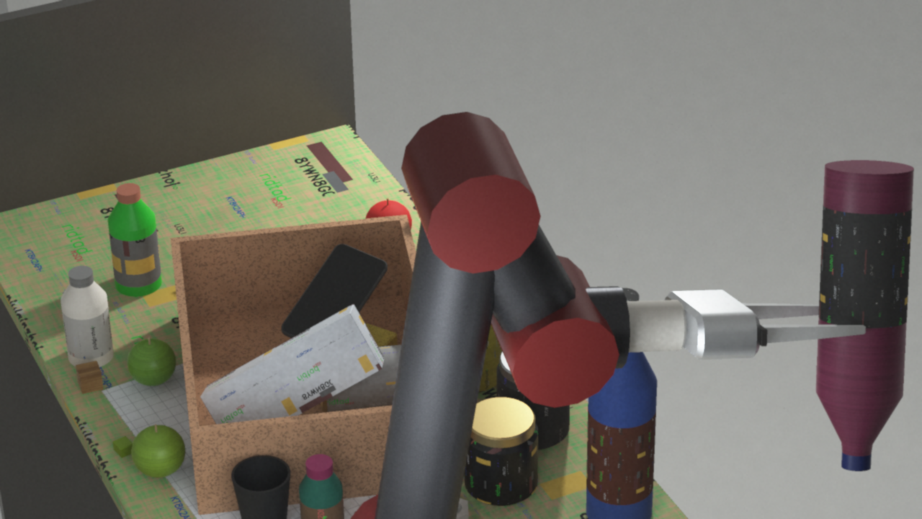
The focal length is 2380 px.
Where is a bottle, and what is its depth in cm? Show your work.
Pixel: (864, 298)
Edge pixels: (855, 471), (869, 160)
Size in the image = sqrt((869 - 855)^2 + (471 - 160)^2) = 311 px
Real size ≈ 31.7 cm
Distance from the camera = focal length * real size / size in the image = 2380 * 31.7 / 311 = 242.6 cm
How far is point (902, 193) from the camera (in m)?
2.349
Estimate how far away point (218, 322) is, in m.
3.043
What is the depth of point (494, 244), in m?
2.184
